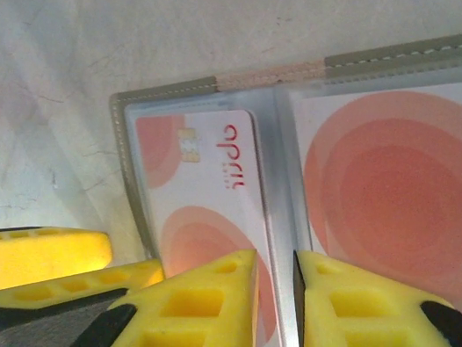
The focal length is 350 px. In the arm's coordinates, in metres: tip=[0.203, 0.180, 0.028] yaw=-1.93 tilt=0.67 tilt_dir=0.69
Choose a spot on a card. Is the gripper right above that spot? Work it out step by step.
Card: pixel (426, 179)
Where the gripper would land: (306, 244)
Gap right in the image ≈ 0.034 m
Gap up in the image ≈ 0.026 m
Image right, in the arm's axes = (cos(yaw), sin(yaw)) = (cos(-1.93), sin(-1.93)) = (-0.352, -0.936)
Image up, in the arm's axes = (-sin(yaw), cos(yaw)) = (0.936, -0.352)
Move = gap right * image right + gap up * image up = 0.034 * (-0.352, -0.936) + 0.026 * (0.936, -0.352) = (0.012, -0.041) m
Target = tip + move = (0.203, 0.180) + (0.012, -0.041) = (0.215, 0.139) m
Length of the move = sqrt(0.012^2 + (-0.041)^2) = 0.043 m
Lined up (within 0.02 m)? 0.043 >= 0.02, so no
